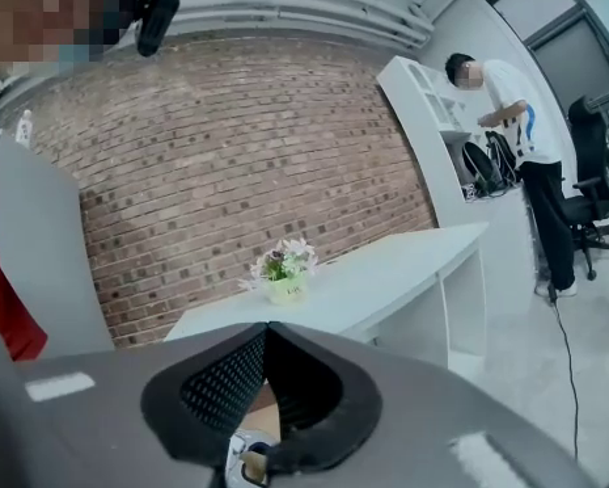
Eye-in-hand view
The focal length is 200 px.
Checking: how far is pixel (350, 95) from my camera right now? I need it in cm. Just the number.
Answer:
122.3
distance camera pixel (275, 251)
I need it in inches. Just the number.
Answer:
22.9
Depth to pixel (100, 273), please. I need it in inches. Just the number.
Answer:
24.6
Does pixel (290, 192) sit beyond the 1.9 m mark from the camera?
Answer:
No.
